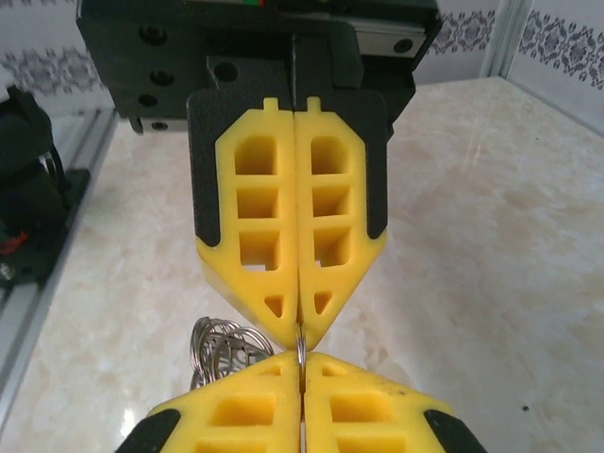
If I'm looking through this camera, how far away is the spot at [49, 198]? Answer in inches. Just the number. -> 15.7
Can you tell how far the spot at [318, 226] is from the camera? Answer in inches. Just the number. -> 3.8
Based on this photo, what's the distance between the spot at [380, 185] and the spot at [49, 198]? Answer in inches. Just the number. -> 16.5
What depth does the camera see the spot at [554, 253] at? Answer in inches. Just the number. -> 14.3
